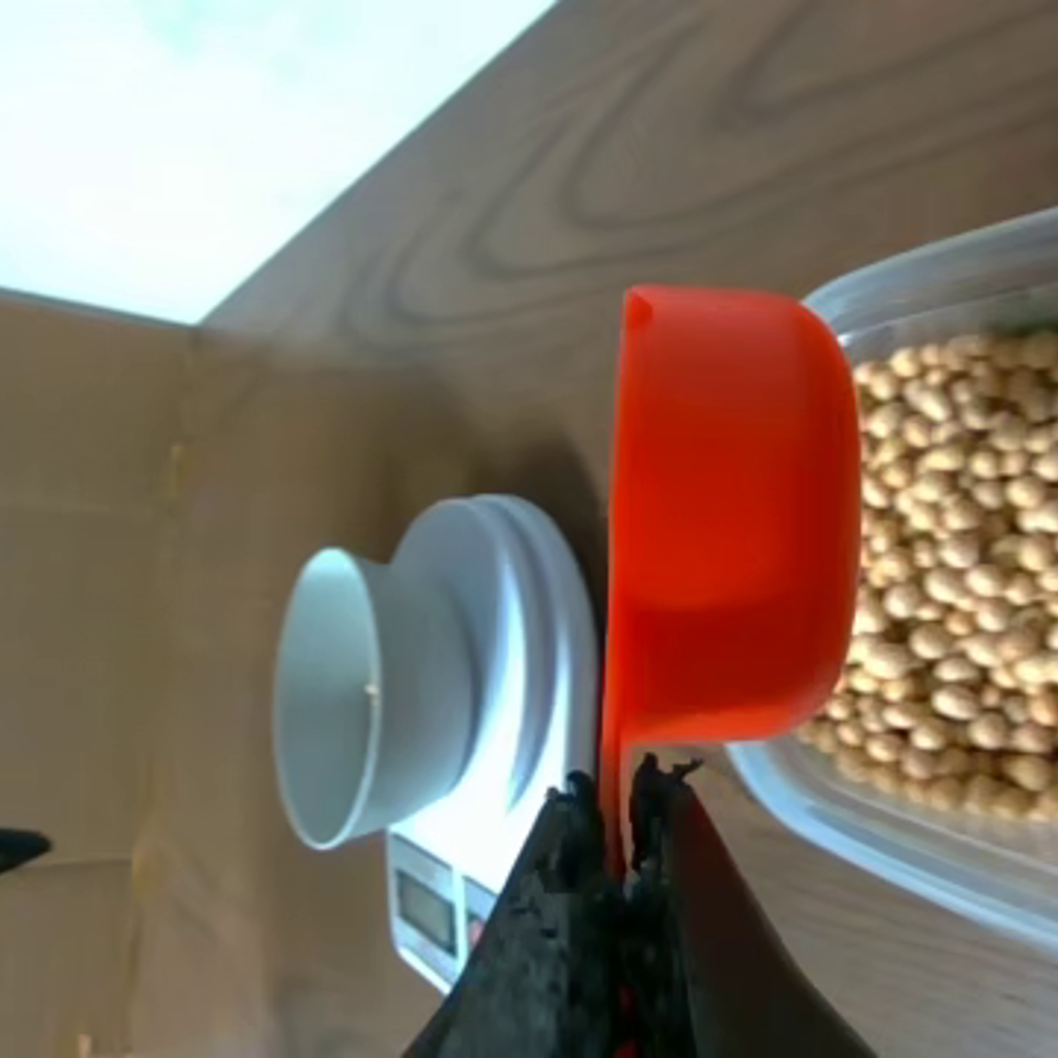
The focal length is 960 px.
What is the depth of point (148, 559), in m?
1.08
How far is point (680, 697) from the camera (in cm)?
9.7
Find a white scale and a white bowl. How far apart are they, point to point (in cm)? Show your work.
White scale: at (480, 545), depth ≈ 38.4 cm
White bowl: at (377, 645), depth ≈ 34.6 cm
Gap in the image plane ≈ 4.8 cm
Depth gap = 38.4 - 34.6 = 3.8 cm
Total distance = √(gap in the image plane² + depth gap²) = √(4.8² + 3.8²) = 6.1 cm
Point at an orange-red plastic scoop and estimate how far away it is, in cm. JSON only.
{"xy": [736, 504], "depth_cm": 9.8}
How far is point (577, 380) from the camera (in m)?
0.41
